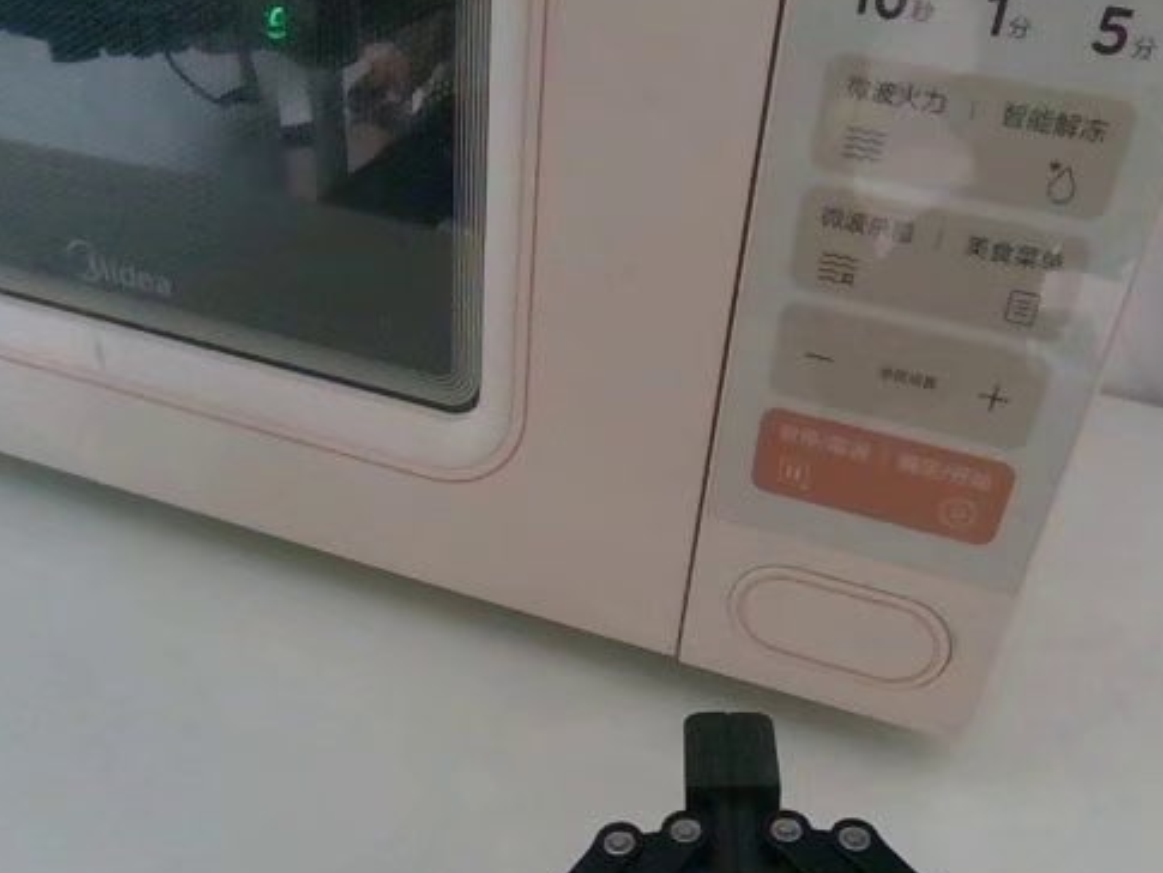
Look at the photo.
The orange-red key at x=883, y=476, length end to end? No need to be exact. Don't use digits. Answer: fifty-nine millimetres
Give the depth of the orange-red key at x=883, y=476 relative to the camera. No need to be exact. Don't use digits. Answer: two hundred twenty-four millimetres
